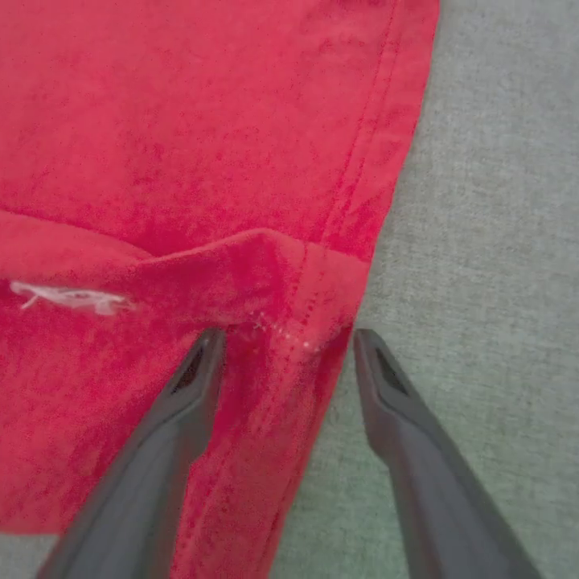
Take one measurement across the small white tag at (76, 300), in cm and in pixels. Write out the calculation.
True size ≈ 2.8 cm
Edges: (19, 294), (119, 306)
Size in pixels = √((119 - 19)² + (306 - 294)²) = 101 px
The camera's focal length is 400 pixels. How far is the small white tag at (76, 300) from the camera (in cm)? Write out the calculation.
Distance from the camera = focal length × true size / size in pixels = 400 × 2.8 / 101 = 11.1 cm
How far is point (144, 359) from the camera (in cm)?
11.0
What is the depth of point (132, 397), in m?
0.107
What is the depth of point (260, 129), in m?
0.132
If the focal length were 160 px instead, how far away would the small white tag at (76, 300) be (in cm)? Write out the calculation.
Distance from the camera = focal length × true size / size in pixels = 160 × 2.8 / 101 = 4.4 cm
